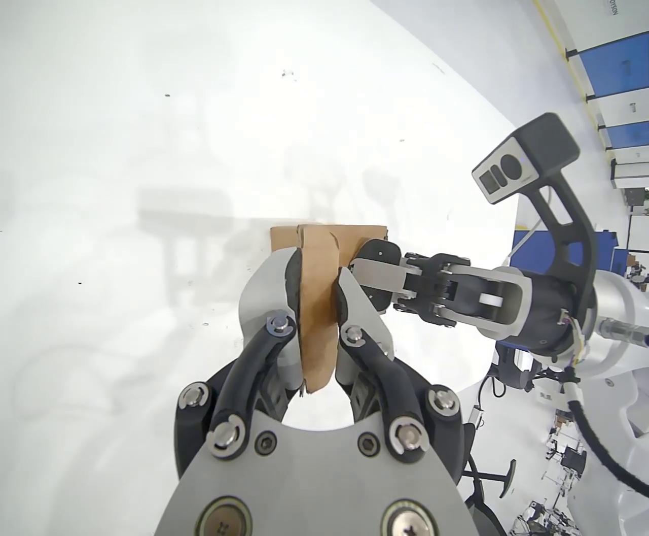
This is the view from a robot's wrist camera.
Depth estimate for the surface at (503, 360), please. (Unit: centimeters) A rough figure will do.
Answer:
204 centimetres
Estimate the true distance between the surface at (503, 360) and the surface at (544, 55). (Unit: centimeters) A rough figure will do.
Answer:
311 centimetres
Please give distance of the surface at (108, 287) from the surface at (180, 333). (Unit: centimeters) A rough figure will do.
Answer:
7 centimetres
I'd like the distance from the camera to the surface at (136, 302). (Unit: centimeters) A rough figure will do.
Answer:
19 centimetres
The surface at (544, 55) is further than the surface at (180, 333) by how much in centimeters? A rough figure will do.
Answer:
197 centimetres
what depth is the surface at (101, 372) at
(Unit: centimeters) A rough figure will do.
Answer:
18 centimetres
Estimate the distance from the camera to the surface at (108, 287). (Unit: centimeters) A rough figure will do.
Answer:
18 centimetres
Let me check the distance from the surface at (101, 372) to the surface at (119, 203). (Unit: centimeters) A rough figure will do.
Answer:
13 centimetres
